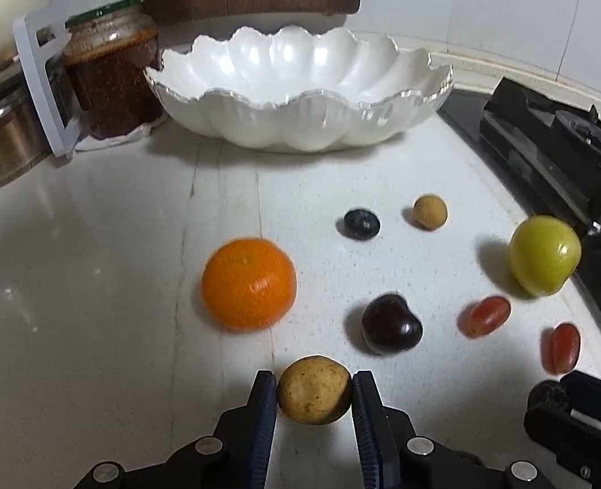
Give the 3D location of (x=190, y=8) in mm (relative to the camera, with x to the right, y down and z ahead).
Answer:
(-135, -293, 338)

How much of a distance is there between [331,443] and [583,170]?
29.1 cm

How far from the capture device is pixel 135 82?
0.290 metres

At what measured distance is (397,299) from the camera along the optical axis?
0.153 m

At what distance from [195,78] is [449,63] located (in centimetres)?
36.4

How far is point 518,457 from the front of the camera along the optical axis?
114 millimetres

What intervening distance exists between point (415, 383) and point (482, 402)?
36 mm

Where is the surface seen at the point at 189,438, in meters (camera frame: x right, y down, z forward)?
(-0.049, 0.082, 0.127)

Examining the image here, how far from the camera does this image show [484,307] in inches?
6.30

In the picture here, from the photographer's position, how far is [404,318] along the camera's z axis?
0.480 feet

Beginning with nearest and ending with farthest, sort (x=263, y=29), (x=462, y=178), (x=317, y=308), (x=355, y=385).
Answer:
(x=355, y=385) → (x=317, y=308) → (x=462, y=178) → (x=263, y=29)

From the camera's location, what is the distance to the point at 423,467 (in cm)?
6.4

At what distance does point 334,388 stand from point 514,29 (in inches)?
23.82

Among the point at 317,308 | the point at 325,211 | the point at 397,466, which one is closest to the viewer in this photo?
the point at 397,466

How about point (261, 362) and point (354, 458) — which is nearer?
point (354, 458)

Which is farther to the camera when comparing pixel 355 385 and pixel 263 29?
pixel 263 29

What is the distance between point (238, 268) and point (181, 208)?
10.9cm

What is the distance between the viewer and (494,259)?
0.661ft

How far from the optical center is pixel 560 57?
436 mm

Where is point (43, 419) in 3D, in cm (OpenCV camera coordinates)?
(-13.5, 8.3, 12.6)

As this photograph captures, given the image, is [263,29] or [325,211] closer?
[325,211]

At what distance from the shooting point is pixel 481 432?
0.126 metres

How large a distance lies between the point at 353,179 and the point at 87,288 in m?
0.199
